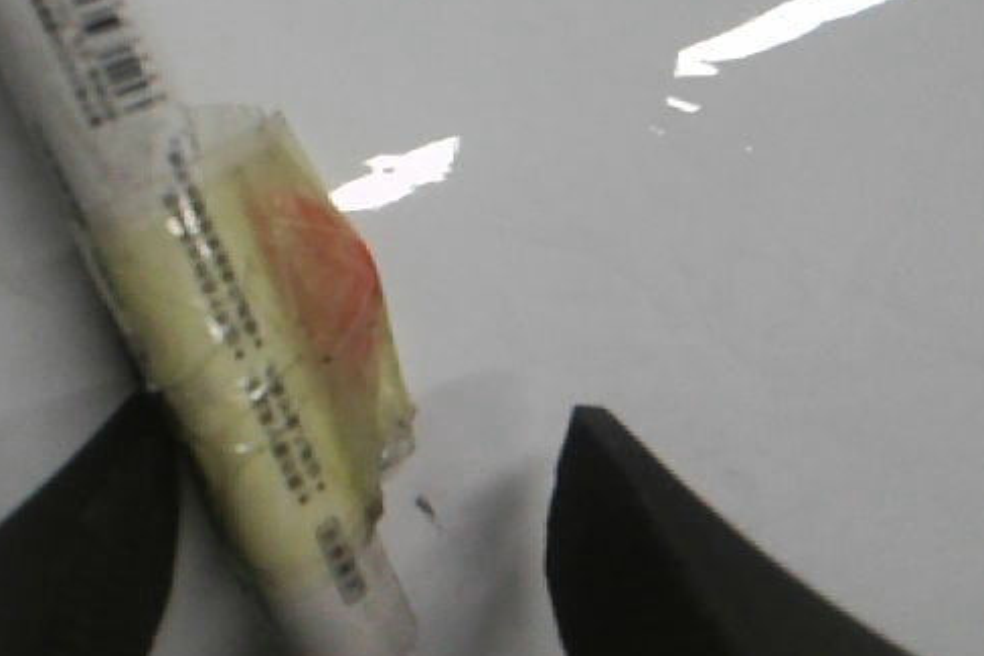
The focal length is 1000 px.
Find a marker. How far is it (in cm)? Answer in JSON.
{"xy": [237, 282], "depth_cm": 9.8}
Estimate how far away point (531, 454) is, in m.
0.134
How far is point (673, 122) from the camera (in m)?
0.138
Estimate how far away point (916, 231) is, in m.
0.146
